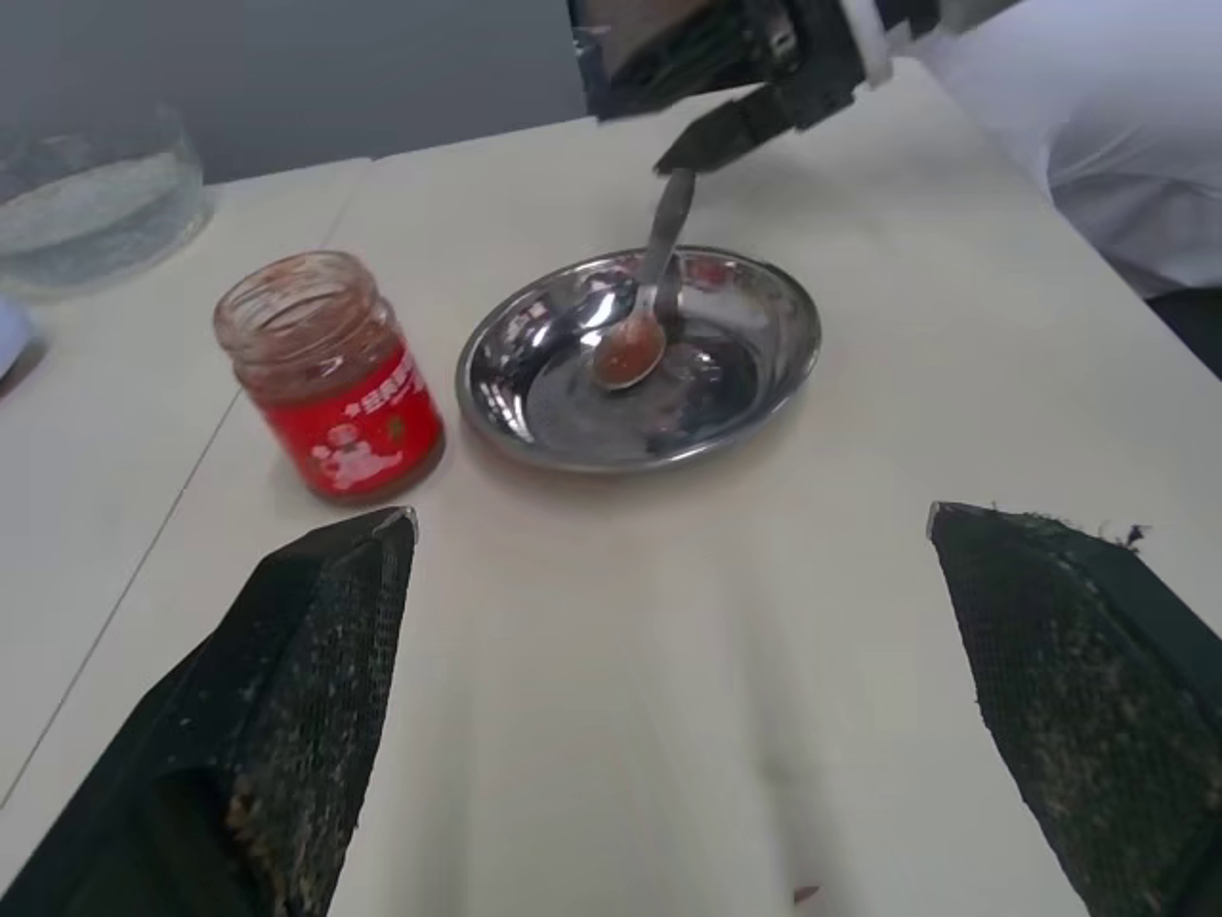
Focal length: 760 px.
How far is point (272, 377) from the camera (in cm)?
24.2
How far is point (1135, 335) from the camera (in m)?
0.28
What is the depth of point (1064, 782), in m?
0.07
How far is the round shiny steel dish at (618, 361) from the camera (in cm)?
29.1
